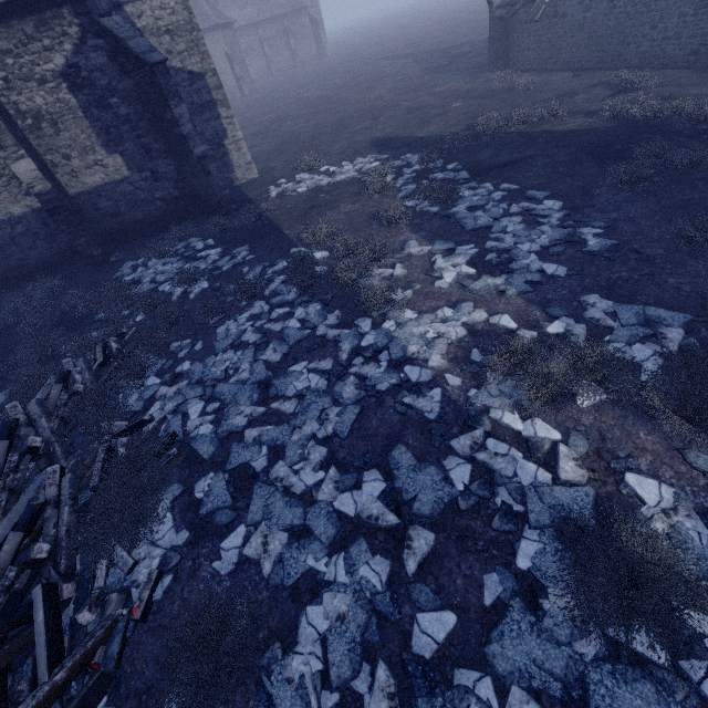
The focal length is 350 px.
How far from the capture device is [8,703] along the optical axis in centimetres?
382

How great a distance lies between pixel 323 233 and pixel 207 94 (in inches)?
397

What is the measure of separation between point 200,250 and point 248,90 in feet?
160

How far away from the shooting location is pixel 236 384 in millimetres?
6707

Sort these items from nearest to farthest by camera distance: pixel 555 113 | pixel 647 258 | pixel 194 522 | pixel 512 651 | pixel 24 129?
1. pixel 512 651
2. pixel 194 522
3. pixel 647 258
4. pixel 24 129
5. pixel 555 113

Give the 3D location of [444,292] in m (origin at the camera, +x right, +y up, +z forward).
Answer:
(1.85, 1.26, 7.27)

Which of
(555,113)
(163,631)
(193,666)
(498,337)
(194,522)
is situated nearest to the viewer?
(193,666)

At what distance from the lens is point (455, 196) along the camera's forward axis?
10234 mm

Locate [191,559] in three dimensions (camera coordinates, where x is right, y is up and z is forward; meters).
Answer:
(-2.10, -2.65, 4.58)

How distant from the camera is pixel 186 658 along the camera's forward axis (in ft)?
11.8

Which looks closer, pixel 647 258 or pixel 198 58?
pixel 647 258

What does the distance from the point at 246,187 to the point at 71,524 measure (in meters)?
15.0

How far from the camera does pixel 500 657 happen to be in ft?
10.5

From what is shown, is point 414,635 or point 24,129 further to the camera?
point 24,129

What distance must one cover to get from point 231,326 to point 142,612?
5.35 meters

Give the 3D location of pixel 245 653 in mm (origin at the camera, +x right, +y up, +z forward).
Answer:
(-1149, -3157, 3734)

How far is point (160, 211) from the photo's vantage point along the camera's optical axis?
14.1 meters

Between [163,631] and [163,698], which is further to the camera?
[163,631]

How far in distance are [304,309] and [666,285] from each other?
21.8 feet

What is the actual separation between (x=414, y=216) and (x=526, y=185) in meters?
3.19

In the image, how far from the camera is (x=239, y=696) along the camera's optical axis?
3.45 m

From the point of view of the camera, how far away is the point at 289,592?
4039 mm

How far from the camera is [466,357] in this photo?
232 inches
